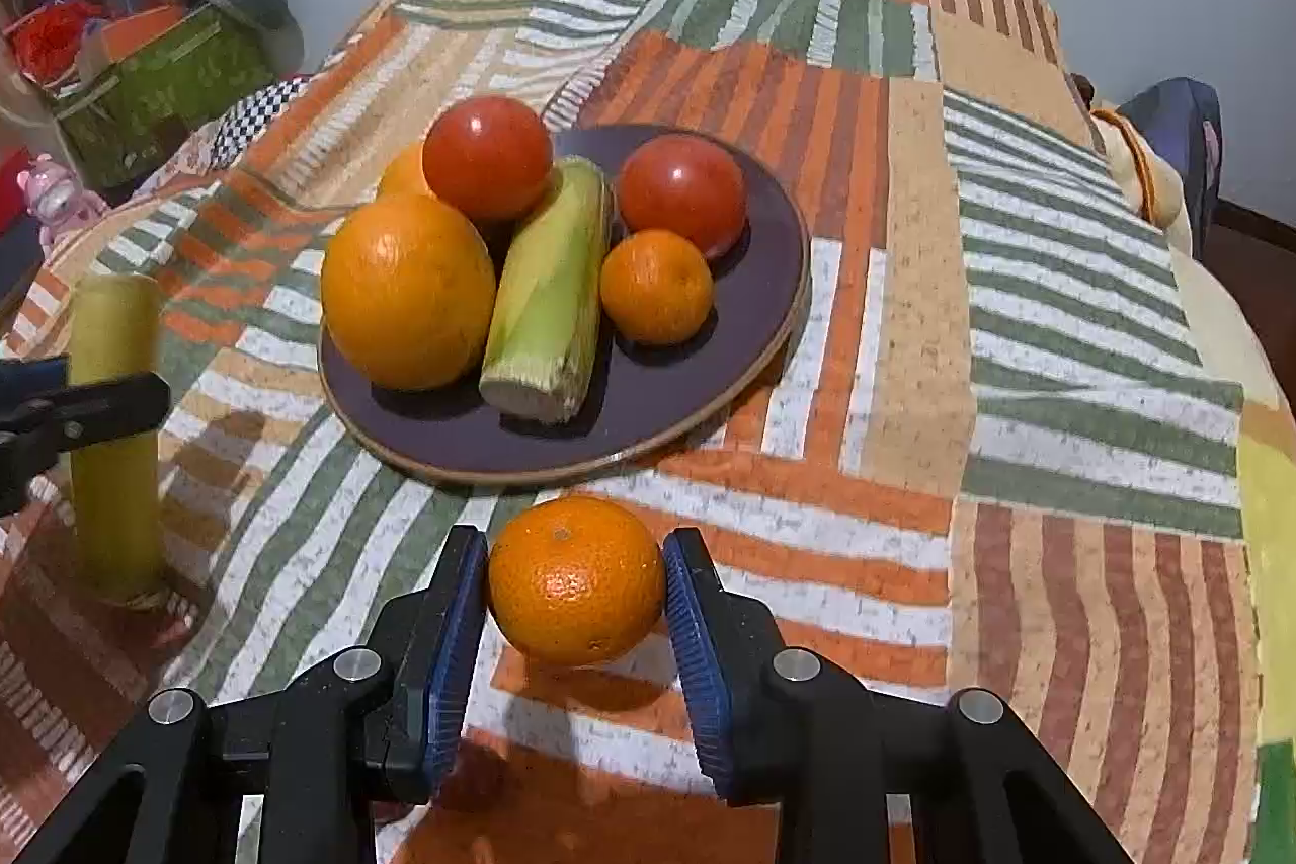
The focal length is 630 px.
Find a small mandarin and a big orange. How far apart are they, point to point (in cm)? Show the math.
Small mandarin: pixel (656, 285), depth ~ 19.2 cm
Big orange: pixel (408, 290), depth ~ 18.3 cm
Difference across the image ~ 7.6 cm
Depth difference = 19.2 - 18.3 = 0.9 cm
Total distance = sqrt(difference across the image**2 + depth difference**2) = sqrt(7.6**2 + 0.9**2) = 7.7 cm
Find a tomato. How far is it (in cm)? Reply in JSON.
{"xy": [489, 158], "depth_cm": 19.9}
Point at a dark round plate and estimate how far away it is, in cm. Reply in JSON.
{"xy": [740, 354], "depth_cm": 18.8}
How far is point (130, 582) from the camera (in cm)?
16.7
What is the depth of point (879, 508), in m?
0.163
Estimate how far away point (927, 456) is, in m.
0.164
